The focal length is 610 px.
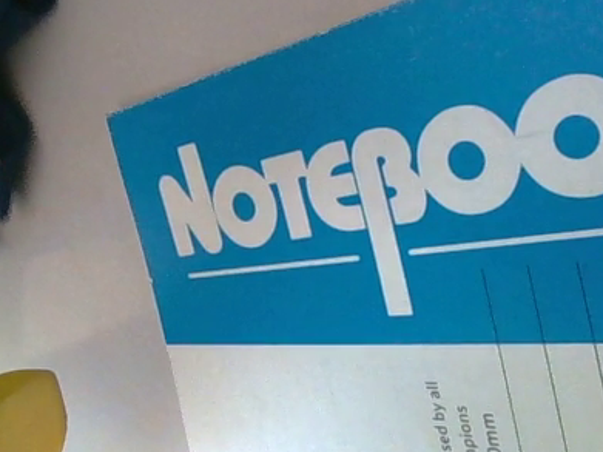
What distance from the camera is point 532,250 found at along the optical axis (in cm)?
9.4

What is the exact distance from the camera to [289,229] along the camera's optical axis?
125 millimetres

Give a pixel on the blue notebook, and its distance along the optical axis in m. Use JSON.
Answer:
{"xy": [492, 124], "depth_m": 0.094}

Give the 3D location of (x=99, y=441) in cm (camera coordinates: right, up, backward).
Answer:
(-6.3, -6.7, -19.7)

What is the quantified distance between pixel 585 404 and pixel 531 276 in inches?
0.85

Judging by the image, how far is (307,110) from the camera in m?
0.116

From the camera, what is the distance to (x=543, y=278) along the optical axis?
9.4 cm

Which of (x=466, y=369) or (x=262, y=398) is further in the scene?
(x=262, y=398)

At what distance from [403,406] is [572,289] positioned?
4.2 cm

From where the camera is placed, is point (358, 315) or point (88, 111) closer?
point (358, 315)

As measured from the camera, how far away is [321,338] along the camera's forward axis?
12.6cm

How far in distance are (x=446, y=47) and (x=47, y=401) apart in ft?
0.273

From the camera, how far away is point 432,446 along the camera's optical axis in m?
0.115

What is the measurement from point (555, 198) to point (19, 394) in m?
0.082

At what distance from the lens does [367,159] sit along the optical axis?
0.110 m

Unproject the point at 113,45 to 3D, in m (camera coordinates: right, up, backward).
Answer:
(-0.048, 0.046, -0.154)

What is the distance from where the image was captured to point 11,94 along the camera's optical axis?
0.191 meters
